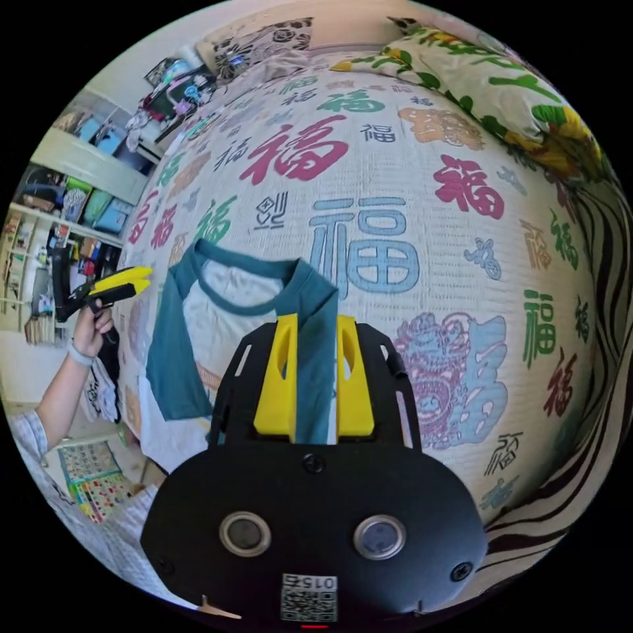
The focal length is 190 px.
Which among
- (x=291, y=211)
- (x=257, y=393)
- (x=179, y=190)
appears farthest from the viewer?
(x=179, y=190)

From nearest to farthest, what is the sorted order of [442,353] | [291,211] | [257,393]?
[257,393], [442,353], [291,211]

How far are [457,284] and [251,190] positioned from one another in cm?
32.1

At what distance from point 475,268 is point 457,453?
0.220 m

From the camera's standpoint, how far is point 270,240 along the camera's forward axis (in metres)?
0.227

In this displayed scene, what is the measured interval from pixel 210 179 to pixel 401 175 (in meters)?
0.375

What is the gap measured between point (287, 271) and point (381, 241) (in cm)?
11.3

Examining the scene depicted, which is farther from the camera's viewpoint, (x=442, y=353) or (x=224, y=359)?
(x=224, y=359)

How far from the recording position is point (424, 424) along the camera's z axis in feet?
0.542

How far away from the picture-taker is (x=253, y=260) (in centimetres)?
22.7

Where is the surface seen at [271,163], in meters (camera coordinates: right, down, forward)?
(-0.080, -0.267, 0.241)

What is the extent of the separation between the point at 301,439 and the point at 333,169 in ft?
1.172

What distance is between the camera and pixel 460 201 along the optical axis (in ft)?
0.546

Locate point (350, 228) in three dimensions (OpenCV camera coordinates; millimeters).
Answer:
(37, -110, 200)

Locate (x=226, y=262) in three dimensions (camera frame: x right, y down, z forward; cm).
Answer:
(-13.2, -8.5, 24.0)

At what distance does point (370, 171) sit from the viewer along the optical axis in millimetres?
198

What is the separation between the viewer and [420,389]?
170mm

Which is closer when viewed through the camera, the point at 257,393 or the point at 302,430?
the point at 257,393

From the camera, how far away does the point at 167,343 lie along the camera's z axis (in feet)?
0.877

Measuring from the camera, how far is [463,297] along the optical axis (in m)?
0.165

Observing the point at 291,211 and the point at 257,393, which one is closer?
the point at 257,393

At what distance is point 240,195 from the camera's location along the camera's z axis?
0.823 ft

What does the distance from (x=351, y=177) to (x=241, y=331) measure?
0.254 m
